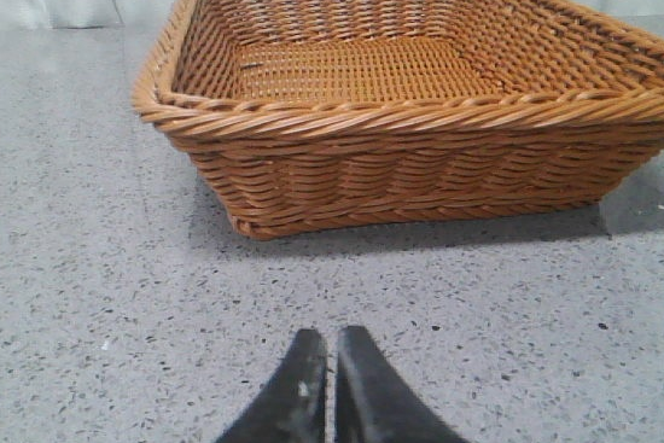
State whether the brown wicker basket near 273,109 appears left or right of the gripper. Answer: Left.
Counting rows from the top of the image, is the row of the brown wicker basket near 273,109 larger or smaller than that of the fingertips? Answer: Smaller.
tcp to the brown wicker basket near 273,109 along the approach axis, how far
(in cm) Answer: 11.2 centimeters.
